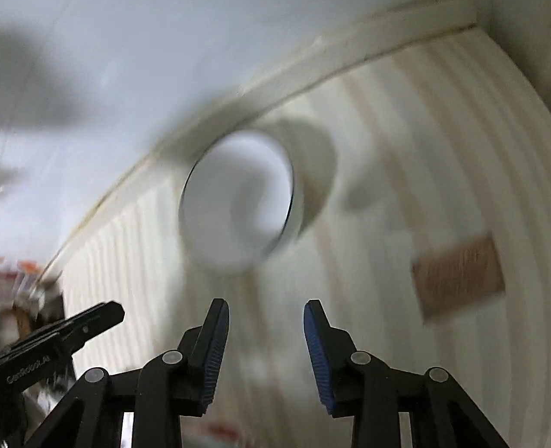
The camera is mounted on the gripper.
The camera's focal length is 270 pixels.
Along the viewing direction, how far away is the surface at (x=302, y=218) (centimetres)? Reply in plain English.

The surface at (x=302, y=218) appears at a camera distance of 22.9 cm.

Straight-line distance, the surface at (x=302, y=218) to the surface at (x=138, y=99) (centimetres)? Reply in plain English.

A straight line from the surface at (x=302, y=218) to the surface at (x=138, y=99) would be 19.7 cm long.

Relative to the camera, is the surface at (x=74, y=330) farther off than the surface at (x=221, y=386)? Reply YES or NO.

NO

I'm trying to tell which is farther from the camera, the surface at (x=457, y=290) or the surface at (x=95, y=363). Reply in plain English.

When the surface at (x=457, y=290) and the surface at (x=95, y=363) are compared by camera distance, the farther is the surface at (x=95, y=363).

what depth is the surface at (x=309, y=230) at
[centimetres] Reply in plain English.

The camera sees the surface at (x=309, y=230) at a depth of 23.0 cm.

